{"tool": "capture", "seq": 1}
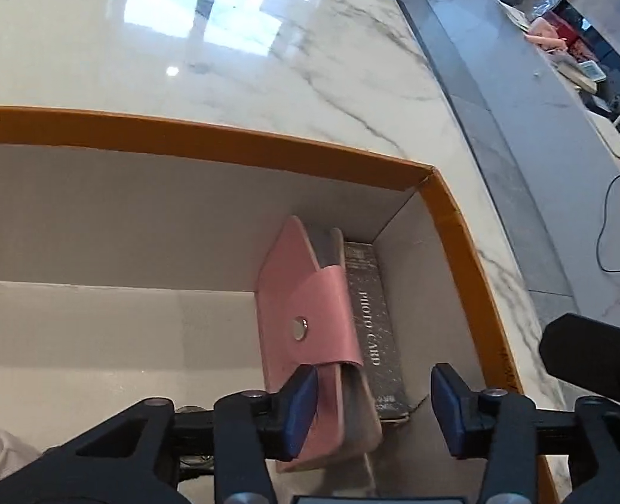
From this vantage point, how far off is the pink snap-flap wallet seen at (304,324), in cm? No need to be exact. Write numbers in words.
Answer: nineteen centimetres
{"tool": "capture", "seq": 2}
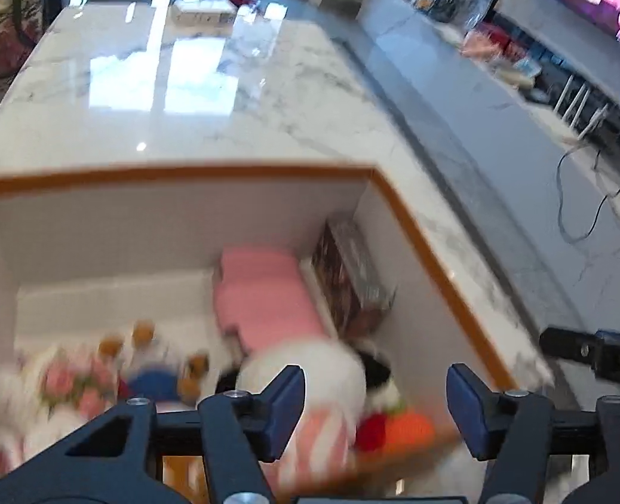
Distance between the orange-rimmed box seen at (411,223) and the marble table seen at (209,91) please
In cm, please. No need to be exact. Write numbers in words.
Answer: forty-two centimetres
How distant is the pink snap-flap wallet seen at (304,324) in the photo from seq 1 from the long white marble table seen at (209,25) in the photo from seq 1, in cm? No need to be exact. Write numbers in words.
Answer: thirty-six centimetres
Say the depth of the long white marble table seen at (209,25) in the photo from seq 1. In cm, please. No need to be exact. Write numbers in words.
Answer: forty-one centimetres
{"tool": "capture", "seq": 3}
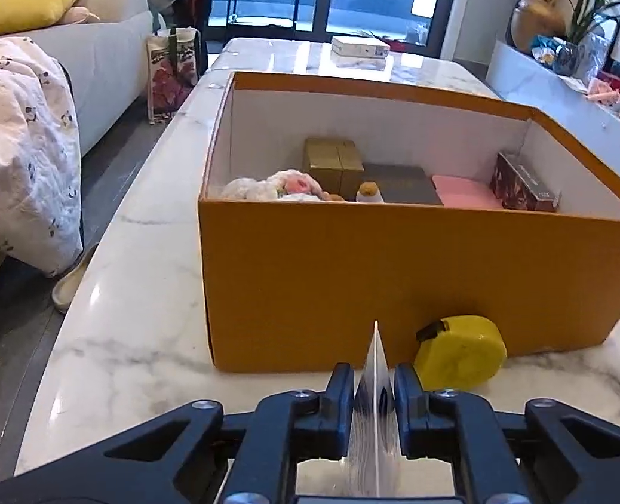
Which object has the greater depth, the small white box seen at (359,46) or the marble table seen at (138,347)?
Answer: the small white box
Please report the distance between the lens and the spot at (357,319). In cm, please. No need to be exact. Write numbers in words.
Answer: twenty-five centimetres
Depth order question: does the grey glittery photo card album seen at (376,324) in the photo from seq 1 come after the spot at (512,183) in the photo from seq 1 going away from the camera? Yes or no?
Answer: no
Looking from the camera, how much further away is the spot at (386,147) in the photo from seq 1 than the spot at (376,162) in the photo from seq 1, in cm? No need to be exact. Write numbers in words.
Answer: twenty-one centimetres
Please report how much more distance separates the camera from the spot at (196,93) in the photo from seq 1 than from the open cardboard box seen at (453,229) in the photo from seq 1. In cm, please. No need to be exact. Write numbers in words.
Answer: seventeen centimetres
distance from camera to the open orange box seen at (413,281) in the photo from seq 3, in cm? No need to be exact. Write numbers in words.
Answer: twenty-four centimetres
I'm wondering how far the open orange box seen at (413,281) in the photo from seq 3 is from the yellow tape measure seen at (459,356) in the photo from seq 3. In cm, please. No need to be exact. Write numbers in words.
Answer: five centimetres
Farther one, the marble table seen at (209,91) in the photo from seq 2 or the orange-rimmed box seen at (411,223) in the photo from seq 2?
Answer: the marble table
